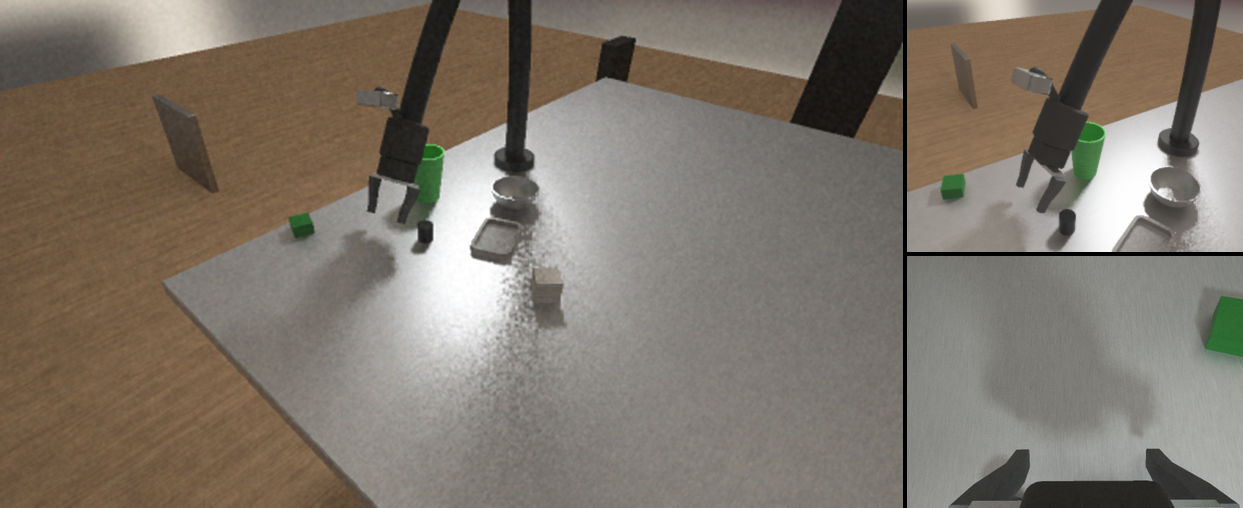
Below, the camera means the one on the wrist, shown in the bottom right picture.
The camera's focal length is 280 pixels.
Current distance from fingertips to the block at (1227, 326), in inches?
5.5
